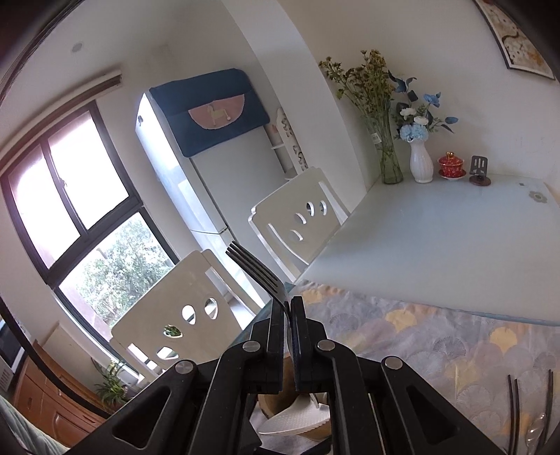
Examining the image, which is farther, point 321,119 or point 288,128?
point 288,128

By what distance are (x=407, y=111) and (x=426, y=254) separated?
0.53 meters

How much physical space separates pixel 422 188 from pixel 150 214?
162.1cm

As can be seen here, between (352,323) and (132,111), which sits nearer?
(352,323)

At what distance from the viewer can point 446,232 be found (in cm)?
41.4

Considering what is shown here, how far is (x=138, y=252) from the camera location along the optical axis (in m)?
1.41

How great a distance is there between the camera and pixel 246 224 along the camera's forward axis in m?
1.09

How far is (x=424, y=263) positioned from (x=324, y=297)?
0.745 ft

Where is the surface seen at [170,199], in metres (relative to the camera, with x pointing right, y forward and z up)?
(-0.768, 1.335, 0.341)

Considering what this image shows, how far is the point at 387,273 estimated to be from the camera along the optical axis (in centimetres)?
40.9

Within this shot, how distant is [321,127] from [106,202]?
4.883 ft

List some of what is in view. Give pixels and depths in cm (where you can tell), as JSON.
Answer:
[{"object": "dining table", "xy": [437, 223], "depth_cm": 45.3}, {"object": "fork", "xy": [258, 270]}]

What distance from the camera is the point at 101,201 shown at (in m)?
1.12

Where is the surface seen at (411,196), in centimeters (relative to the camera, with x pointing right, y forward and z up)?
(43.4, 61.1, 17.3)

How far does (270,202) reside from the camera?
0.62 metres

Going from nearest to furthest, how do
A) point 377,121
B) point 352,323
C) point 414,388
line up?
point 414,388, point 352,323, point 377,121

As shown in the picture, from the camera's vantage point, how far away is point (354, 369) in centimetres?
6.2

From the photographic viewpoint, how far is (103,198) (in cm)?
113.2
